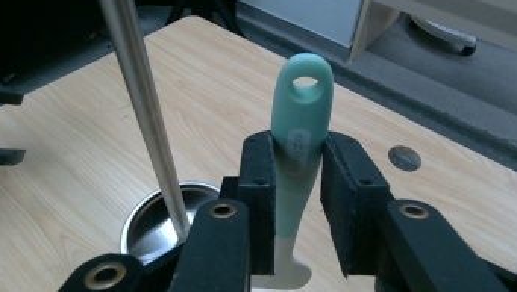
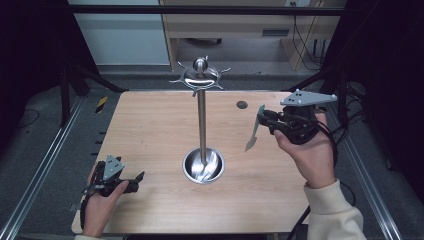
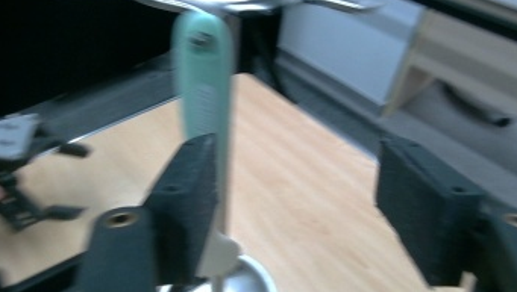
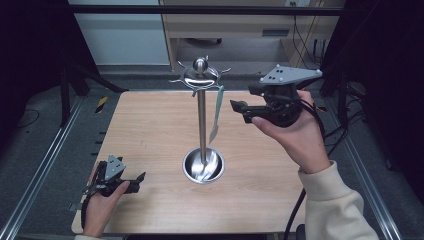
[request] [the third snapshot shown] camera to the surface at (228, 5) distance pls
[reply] 11 cm
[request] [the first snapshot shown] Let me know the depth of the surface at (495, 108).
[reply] 145 cm
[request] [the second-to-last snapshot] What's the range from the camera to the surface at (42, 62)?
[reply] 143 cm
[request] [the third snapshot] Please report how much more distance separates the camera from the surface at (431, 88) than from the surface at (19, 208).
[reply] 153 cm
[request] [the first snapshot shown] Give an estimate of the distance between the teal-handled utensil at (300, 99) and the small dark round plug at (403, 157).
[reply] 45 cm
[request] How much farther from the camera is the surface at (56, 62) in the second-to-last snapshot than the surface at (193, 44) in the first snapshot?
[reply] 80 cm
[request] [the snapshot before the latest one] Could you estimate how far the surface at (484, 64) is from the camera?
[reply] 124 cm
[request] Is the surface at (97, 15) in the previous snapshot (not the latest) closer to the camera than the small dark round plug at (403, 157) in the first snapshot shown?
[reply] No
